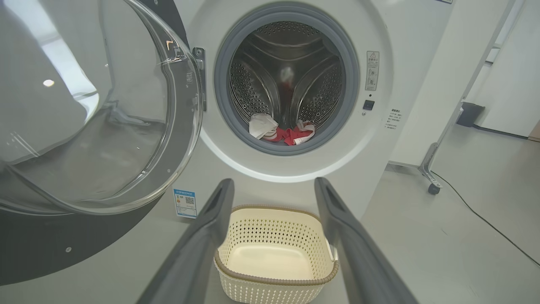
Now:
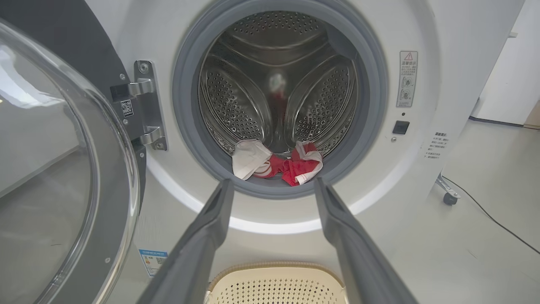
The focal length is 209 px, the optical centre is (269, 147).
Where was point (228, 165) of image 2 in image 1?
[246, 127]
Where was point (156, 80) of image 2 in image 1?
[205, 62]
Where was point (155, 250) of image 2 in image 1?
[186, 190]
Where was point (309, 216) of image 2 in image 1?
[302, 171]
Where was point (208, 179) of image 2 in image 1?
[232, 135]
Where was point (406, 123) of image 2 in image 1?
[372, 102]
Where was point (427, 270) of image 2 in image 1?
[405, 244]
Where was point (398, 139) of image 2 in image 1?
[366, 114]
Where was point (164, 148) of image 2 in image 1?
[204, 109]
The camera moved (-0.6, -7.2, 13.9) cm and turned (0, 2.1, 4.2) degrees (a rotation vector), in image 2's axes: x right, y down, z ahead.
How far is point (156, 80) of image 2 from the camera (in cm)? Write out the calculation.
In image 1: (205, 62)
Lens distortion: small
With the camera's turn undone = (205, 62) rotated by (0, -2.1, -4.2) degrees = (190, 66)
Shift in x = 190 - 156 = 34 px
Pixels from centre = 190 - 269 = -79 px
Depth = (focal length * move right - pixels from centre * move ahead) / shift = (209 * (-0.6) - (-79) * 13.9) / 34 = (-125.4 - (-1098.1)) / 34 = 972.7 / 34 = 28.6 cm
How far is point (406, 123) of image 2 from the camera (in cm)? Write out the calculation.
In image 1: (372, 102)
Lens distortion: small
With the camera's turn undone = (372, 102) rotated by (0, -2.1, -4.2) degrees = (359, 96)
Shift in x = 359 - 406 = -47 px
Pixels from centre = 359 - 269 = 90 px
Depth = (focal length * move right - pixels from centre * move ahead) / shift = (209 * (-0.6) - 90 * 13.9) / (-47) = (-125.4 - 1251) / (-47) = -1376.4 / (-47) = 29.3 cm
